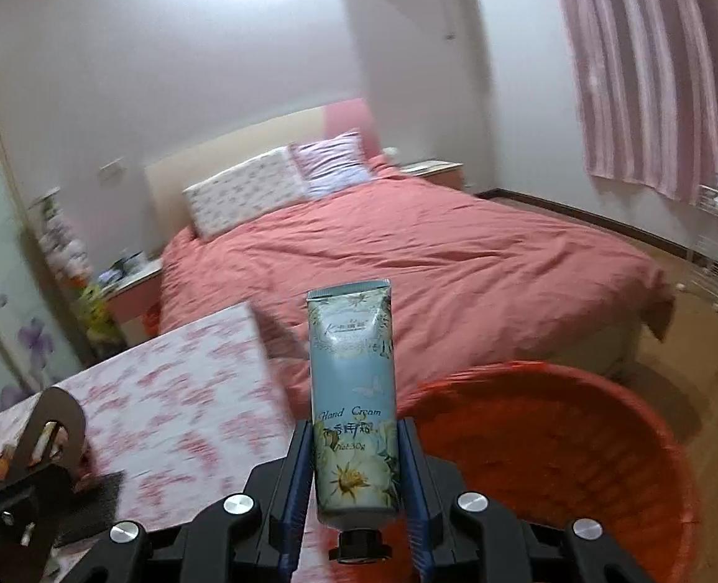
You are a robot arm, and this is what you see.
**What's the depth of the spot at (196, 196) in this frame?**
Approx. 195 cm.

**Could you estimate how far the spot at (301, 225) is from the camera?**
Approx. 178 cm.

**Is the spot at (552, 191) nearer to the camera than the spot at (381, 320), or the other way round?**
The spot at (381, 320).

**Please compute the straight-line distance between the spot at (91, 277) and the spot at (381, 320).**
Approx. 237 cm.

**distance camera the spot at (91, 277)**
Approx. 189 cm.

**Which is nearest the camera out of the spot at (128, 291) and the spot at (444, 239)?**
The spot at (444, 239).

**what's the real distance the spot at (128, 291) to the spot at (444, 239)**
Approx. 164 cm.

